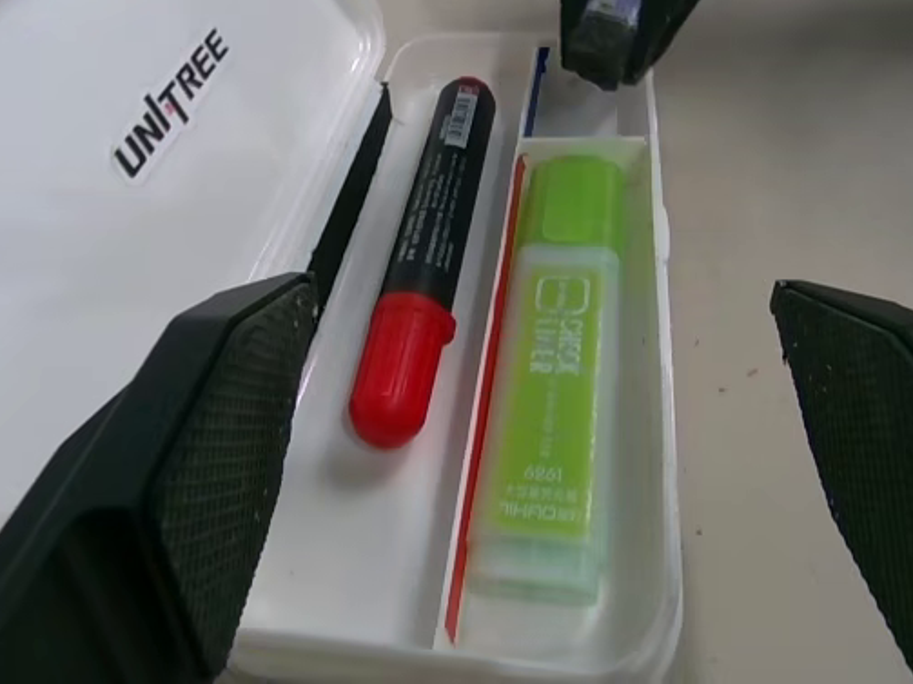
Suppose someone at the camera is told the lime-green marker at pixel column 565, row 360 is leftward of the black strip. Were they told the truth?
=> no
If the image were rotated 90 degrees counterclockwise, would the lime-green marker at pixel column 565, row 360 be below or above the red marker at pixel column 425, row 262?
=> above
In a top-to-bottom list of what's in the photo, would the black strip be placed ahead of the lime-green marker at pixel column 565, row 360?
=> yes
